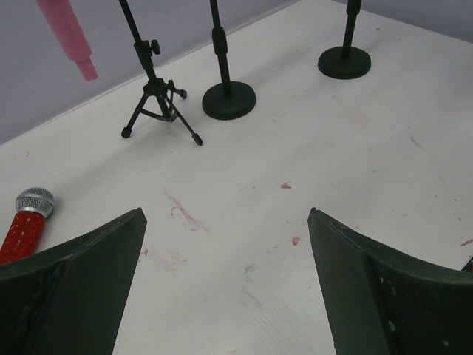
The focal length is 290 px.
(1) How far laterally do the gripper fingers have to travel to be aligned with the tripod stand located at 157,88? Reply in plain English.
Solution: Best guess: 133 millimetres left.
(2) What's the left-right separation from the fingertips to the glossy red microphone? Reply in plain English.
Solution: Something like 300 millimetres left.
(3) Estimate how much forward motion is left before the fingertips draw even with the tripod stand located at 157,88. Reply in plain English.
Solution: Close to 356 millimetres.
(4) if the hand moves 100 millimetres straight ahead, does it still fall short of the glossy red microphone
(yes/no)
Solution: yes
